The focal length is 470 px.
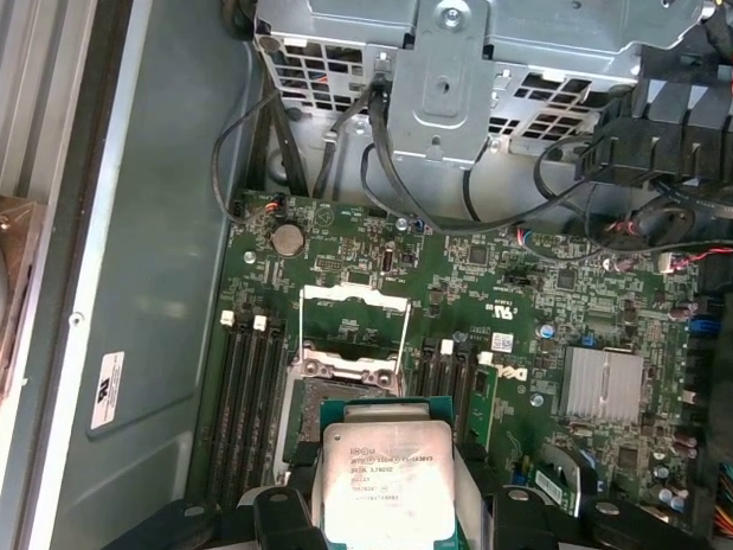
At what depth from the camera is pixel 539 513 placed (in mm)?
101

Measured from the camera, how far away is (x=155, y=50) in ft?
0.631

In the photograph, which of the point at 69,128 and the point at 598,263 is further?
the point at 598,263

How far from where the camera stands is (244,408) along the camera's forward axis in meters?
0.296

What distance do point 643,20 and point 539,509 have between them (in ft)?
0.710

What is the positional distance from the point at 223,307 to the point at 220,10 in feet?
0.563

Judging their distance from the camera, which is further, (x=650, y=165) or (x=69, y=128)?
(x=650, y=165)

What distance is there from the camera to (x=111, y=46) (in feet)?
0.527

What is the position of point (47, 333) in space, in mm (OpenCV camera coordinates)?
(-106, 20, 154)

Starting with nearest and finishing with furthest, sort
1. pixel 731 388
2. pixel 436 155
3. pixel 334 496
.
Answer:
pixel 334 496
pixel 436 155
pixel 731 388

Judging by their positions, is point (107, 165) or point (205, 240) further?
point (205, 240)

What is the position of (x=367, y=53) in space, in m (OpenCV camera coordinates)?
(0.001, -0.113, 0.240)

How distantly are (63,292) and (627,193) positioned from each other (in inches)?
12.24

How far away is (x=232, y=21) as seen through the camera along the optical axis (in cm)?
25.4

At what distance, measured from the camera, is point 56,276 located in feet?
0.508

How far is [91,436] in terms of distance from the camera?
18.4cm

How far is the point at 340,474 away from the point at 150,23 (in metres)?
0.170

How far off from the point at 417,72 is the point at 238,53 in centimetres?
12.1

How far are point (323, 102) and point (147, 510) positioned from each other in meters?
0.265

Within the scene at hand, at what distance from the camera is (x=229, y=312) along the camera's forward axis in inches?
11.24

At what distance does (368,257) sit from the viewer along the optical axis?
12.00 inches

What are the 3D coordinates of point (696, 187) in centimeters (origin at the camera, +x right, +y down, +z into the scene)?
(16.7, -4.4, 23.7)

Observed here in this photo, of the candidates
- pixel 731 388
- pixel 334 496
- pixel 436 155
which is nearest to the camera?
pixel 334 496
